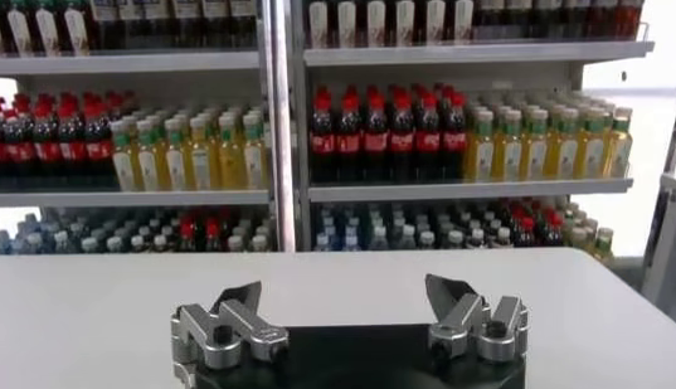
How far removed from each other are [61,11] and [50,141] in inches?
13.29

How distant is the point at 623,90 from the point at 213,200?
4.861 feet

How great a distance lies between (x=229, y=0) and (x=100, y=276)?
78.1 cm

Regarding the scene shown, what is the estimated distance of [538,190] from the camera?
44.19 inches

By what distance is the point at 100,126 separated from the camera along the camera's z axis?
1118mm

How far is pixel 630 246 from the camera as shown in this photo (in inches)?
67.35

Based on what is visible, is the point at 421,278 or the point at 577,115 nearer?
the point at 421,278

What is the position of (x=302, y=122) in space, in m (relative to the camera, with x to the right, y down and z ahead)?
(-0.092, -0.186, 1.086)

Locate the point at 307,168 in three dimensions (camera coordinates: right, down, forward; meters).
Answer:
(-0.081, -0.070, 1.113)

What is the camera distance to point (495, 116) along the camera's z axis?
44.75 inches

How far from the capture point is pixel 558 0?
1041 millimetres

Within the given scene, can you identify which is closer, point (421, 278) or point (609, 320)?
point (609, 320)

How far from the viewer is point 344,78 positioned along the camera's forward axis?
1379 mm

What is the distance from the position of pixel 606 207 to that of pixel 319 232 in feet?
3.900

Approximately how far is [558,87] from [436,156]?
0.610 metres

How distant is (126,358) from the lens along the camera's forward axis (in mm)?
411

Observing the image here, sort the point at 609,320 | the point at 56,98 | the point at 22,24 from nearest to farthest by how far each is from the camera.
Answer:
1. the point at 609,320
2. the point at 22,24
3. the point at 56,98

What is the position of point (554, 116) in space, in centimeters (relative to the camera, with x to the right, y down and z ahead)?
(57.4, -20.7, 110.6)

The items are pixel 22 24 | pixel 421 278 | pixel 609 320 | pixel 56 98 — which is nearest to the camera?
pixel 609 320

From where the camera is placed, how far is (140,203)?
114.3 centimetres

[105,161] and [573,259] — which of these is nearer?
[573,259]

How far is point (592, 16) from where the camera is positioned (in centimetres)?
105.9

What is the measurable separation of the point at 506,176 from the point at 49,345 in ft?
3.466
